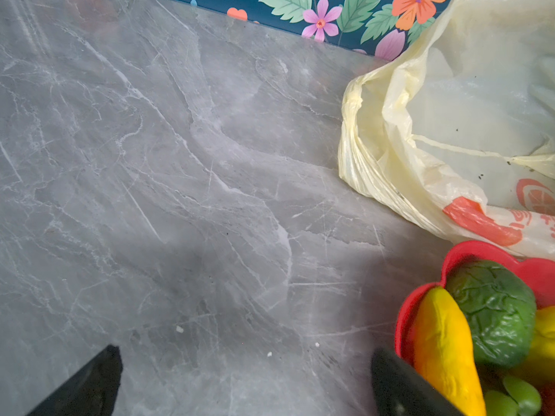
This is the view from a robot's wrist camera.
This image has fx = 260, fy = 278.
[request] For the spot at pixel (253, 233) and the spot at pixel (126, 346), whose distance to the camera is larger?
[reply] The spot at pixel (253, 233).
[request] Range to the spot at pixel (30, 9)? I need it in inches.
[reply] 11.1 inches.
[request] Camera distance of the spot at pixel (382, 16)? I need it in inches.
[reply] 16.6 inches.
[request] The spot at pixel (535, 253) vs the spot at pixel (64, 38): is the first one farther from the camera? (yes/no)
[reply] No.
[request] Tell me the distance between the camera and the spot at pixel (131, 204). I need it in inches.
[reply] 8.4 inches.
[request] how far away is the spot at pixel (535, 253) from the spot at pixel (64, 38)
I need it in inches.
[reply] 20.0 inches.
